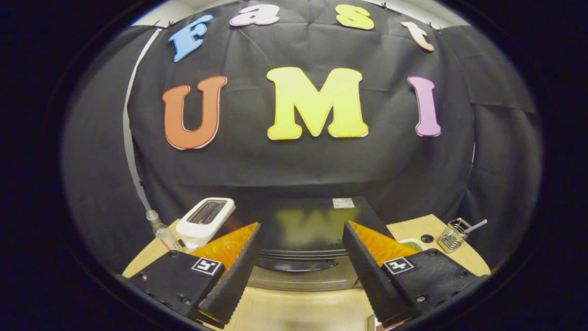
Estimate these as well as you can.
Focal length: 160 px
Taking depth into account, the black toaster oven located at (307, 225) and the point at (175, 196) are 61.2 cm apart.
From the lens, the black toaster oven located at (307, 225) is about 29.5 cm away.
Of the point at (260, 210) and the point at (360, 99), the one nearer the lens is the point at (260, 210).
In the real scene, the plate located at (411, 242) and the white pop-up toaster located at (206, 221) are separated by 61.0 cm, point to point.
